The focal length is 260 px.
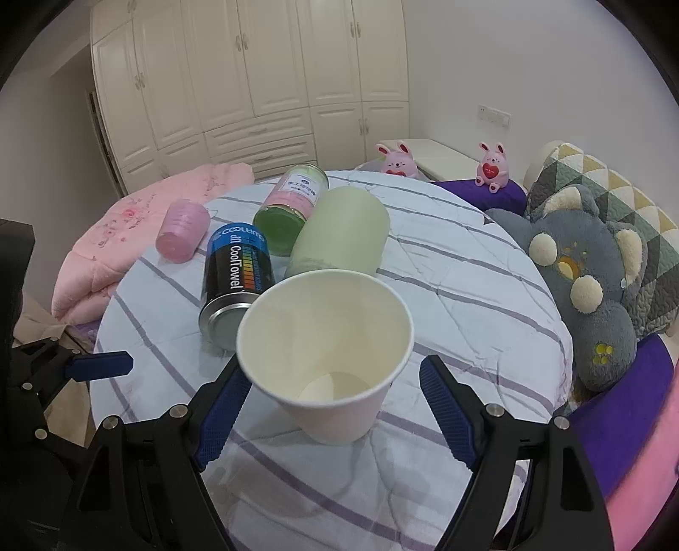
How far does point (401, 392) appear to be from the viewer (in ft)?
0.539

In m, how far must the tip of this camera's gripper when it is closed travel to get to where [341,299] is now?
0.033

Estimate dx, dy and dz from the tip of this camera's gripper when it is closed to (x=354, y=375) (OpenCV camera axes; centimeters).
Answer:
(1.2, 2.0, 3.7)

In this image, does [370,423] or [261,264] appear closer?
[370,423]

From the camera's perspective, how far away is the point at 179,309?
0.243 metres

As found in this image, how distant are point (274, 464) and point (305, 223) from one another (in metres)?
0.213

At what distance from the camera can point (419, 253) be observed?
267 millimetres

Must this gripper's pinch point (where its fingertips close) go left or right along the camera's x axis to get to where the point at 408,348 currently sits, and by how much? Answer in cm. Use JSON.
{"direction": "right", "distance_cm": 2.6}

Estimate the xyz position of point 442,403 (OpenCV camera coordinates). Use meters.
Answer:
(0.043, 0.045, 0.091)

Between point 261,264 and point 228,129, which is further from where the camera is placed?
point 228,129

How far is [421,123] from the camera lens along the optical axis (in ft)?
5.239

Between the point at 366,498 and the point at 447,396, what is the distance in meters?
0.088

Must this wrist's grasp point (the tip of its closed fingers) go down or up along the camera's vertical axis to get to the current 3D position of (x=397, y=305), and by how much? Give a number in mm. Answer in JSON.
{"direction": "up", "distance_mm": 30}

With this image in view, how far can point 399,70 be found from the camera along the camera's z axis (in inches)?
56.35

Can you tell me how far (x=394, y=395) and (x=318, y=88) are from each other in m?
2.014

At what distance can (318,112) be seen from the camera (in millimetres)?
1598

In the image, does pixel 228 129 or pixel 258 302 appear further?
pixel 228 129

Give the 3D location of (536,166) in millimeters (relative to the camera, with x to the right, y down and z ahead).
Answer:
(715, -441, 644)

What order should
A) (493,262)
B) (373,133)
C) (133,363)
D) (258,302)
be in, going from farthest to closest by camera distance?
(373,133) → (493,262) → (133,363) → (258,302)

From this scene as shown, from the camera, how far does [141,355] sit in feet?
0.658

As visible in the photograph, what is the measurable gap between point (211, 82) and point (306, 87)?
0.694 m

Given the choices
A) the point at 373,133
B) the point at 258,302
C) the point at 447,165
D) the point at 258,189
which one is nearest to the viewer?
the point at 258,302

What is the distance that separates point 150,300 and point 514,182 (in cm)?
106.4

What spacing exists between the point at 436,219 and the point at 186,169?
200.6 cm

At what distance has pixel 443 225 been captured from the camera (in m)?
0.300

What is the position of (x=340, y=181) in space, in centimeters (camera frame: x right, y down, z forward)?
(1.1, -18.8, 42.2)

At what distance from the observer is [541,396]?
14.1cm
